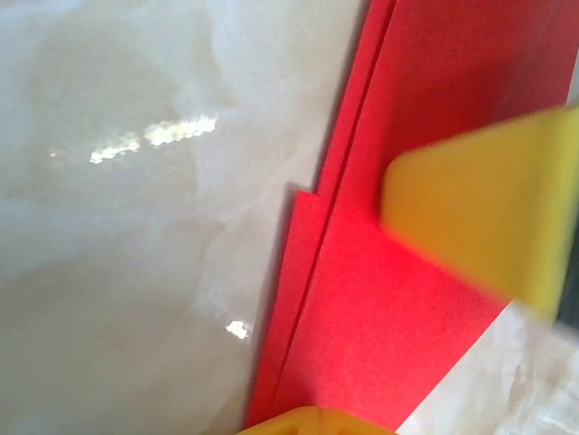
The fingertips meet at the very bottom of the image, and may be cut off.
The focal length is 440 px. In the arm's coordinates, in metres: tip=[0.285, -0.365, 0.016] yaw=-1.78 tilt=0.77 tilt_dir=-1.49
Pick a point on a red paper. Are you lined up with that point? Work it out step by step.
Red paper: at (372, 324)
Going straight down, the gripper lands at: (308, 425)
Offset right in the image ≈ 0.018 m
Offset up in the image ≈ 0.019 m
Image right, in the arm's axes = (cos(yaw), sin(yaw)) = (cos(-1.78), sin(-1.78)) = (-0.208, -0.978)
Image up, in the arm's axes = (-sin(yaw), cos(yaw)) = (0.978, -0.208)
Move = offset right × image right + offset up × image up = 0.018 × (-0.208, -0.978) + 0.019 × (0.978, -0.208) = (0.015, -0.022) m
New position = tip + move = (0.285, -0.365) + (0.015, -0.022) = (0.300, -0.387) m
Distance to move = √(0.015² + (-0.022)²) = 0.027 m
Lined up (within 0.02 m)? 0.027 ≥ 0.02, so no
